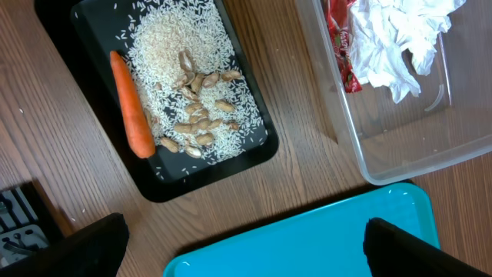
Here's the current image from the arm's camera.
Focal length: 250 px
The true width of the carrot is 2.2 centimeters.
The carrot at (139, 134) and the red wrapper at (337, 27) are 26.2 centimeters apart.
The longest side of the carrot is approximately 13.4 centimeters.
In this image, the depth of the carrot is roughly 30.8 centimeters.
